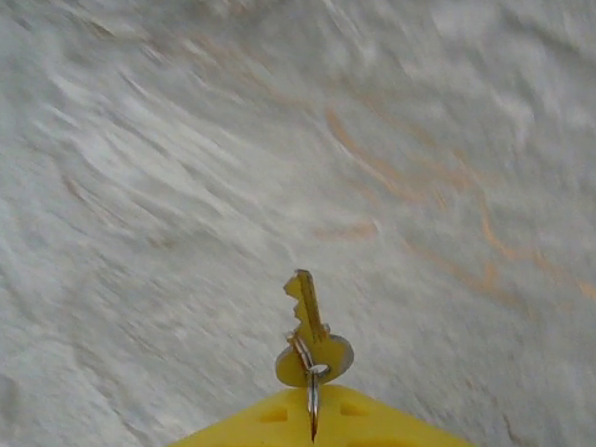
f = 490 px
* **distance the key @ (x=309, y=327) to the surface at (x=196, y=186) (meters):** 0.135
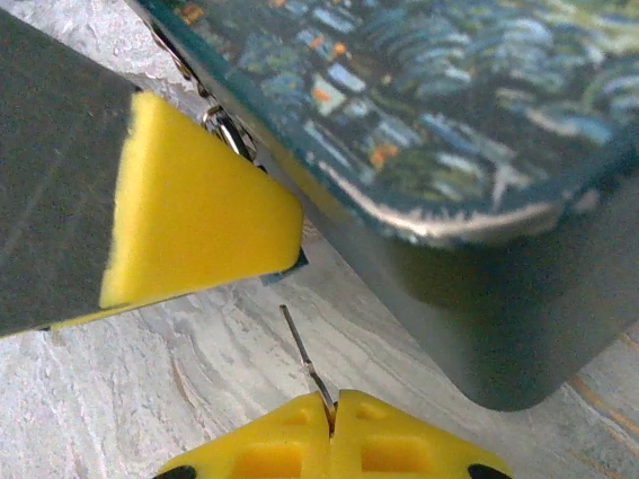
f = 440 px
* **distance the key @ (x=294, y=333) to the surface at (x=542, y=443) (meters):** 0.081
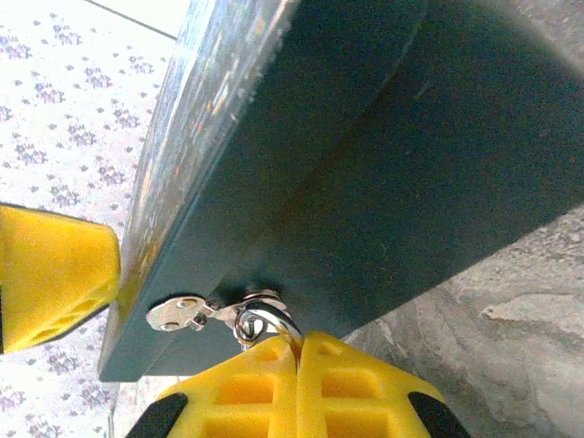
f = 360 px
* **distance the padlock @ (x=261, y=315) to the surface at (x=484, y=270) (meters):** 0.058
